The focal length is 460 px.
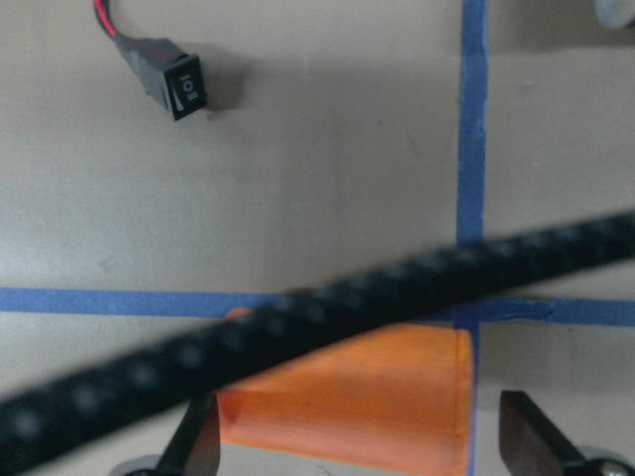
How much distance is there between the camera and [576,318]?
0.18 meters

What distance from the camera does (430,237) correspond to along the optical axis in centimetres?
17.9

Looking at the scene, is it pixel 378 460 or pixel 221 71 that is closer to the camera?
pixel 378 460

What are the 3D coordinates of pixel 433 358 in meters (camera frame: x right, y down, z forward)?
(0.036, 0.038, 0.147)

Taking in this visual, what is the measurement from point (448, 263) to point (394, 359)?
0.05m

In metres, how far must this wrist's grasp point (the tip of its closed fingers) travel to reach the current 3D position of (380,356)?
0.02

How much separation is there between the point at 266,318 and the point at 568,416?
4.88 inches

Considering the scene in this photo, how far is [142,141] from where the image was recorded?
18.4 cm

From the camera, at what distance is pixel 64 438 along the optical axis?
0.17m

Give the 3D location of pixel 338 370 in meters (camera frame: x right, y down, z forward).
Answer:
(0.006, 0.042, 0.149)

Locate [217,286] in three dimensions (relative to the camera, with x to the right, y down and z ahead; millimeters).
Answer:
(-41, 19, 186)

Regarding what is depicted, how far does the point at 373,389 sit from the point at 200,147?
0.368 feet

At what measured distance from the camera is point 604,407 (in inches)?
7.00

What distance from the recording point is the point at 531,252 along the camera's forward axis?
0.18 meters

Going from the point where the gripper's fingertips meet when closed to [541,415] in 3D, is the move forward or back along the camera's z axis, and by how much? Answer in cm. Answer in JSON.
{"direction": "back", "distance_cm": 3.4}

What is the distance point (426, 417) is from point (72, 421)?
0.13 m

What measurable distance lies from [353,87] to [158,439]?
0.16 m

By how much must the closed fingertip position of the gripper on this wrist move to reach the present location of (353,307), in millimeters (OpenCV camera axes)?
(1, -31, 19)

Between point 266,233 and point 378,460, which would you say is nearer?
point 378,460

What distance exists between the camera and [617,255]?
17.4 cm

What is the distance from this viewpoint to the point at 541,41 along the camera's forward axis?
170mm

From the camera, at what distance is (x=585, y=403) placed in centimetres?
17.8

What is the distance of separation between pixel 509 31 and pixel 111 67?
0.506ft

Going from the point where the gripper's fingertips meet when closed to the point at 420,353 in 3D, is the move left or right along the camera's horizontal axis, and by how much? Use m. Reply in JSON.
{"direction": "right", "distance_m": 0.020}
